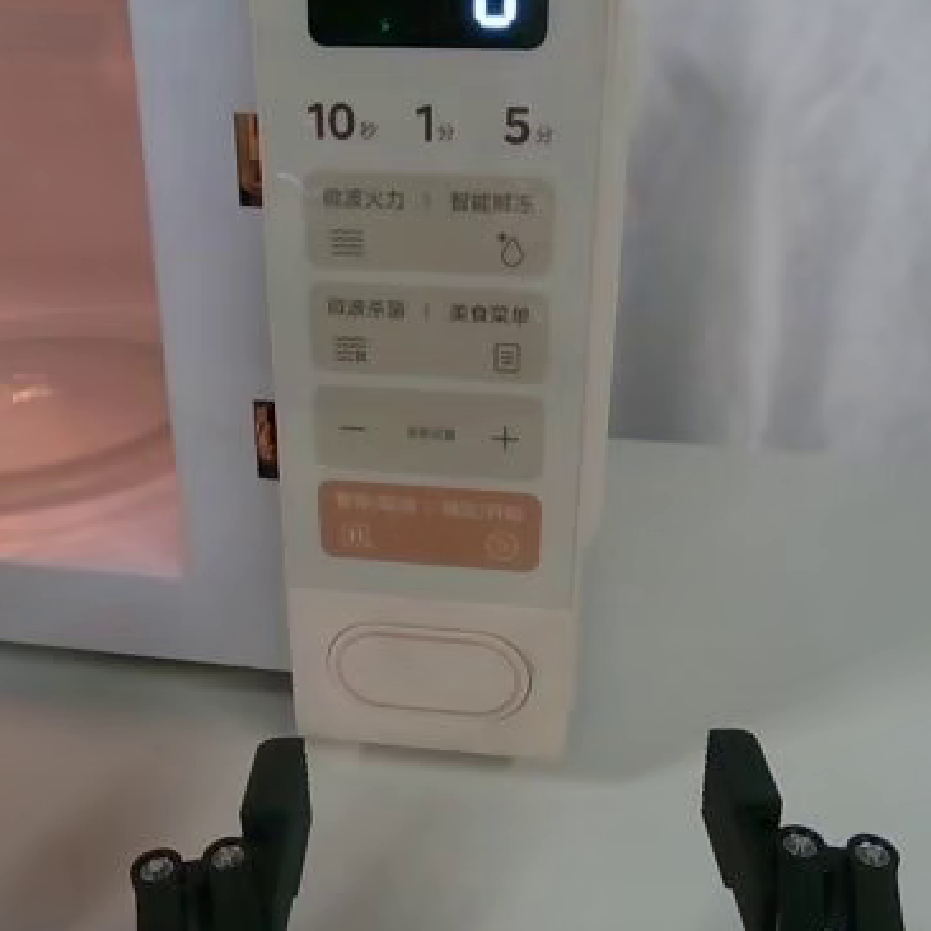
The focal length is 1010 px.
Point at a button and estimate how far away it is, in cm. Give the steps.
Pixel: (418, 667)
Edges: (328, 660), (531, 679)
Span in pixels = √((531 − 328)² + (679 − 660)²) = 204 px
True span ≈ 5.8 cm
Distance from the camera = focal length × true span / span in pixels = 1010 × 5.8 / 204 = 28.7 cm
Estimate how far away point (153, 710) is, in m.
0.325
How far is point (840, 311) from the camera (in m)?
0.576
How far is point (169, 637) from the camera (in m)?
0.313
